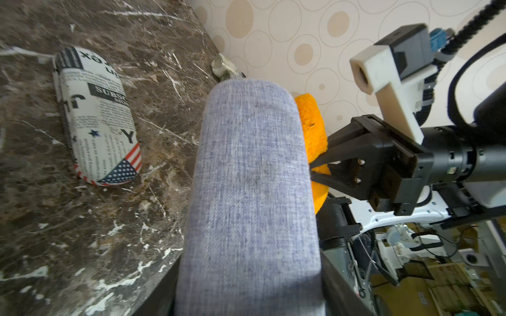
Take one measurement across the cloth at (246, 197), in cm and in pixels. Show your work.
Actual span ≈ 5.4 cm
Edge pixels: (191, 197), (311, 197)
Apparent span = 311 - 191 = 120 px
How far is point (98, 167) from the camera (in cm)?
17.3
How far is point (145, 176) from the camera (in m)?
0.235
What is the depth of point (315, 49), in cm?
54.7
